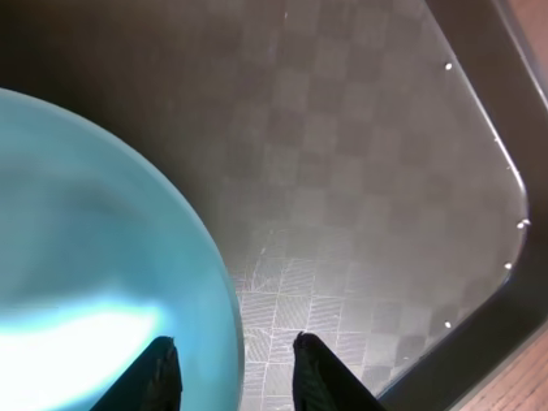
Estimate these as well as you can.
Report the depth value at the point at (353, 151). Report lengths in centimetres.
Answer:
14.6 centimetres.
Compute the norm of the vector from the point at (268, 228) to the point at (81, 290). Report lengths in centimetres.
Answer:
6.1 centimetres.
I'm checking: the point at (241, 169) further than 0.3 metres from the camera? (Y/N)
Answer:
N.
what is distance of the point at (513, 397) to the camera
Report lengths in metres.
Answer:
0.184 metres.
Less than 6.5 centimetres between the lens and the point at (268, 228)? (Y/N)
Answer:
N.
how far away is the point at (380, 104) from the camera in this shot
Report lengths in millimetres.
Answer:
147 millimetres.
